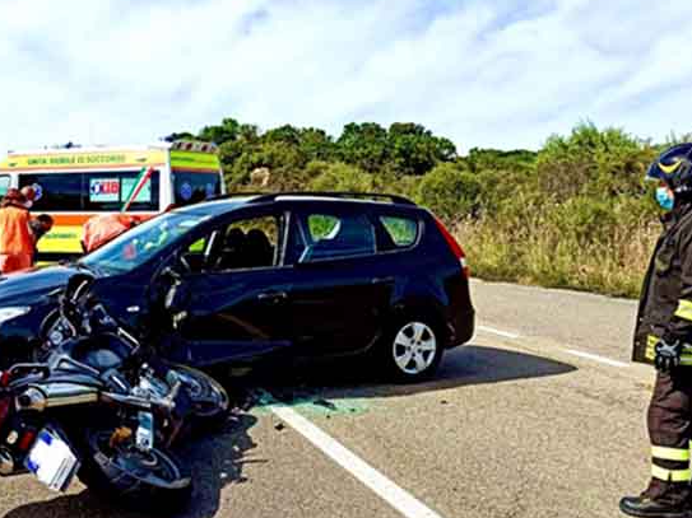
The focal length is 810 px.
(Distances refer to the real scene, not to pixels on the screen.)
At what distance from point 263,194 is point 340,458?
2.79 meters

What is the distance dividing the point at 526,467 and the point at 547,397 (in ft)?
6.14

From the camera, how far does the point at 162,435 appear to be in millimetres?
4329

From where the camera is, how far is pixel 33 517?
3.89 m

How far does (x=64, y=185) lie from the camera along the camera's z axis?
15094mm

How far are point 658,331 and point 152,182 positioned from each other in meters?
11.5

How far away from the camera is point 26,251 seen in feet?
30.3

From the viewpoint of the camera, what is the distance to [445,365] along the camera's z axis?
7.84 meters

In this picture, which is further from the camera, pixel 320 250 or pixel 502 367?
pixel 502 367

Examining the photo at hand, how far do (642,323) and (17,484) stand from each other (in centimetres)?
349

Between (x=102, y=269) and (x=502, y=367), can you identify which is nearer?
(x=102, y=269)

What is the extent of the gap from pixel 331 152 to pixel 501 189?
26011 mm

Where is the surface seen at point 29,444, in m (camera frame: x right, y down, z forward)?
(-1.51, 0.89, 3.73)

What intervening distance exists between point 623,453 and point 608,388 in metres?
1.87

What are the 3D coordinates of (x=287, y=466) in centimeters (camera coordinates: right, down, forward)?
(-35, 123, 475)

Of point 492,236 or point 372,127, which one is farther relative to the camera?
point 372,127

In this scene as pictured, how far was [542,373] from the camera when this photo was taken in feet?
25.1

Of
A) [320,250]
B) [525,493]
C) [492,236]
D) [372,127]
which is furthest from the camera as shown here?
[372,127]

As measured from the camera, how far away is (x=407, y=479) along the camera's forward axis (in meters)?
4.63

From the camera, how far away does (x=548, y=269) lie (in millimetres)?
16320

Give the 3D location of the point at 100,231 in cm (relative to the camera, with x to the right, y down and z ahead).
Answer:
(-283, -32, 907)

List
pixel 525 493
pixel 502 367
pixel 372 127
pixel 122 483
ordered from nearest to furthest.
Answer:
pixel 122 483
pixel 525 493
pixel 502 367
pixel 372 127

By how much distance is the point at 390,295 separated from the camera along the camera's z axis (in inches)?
271
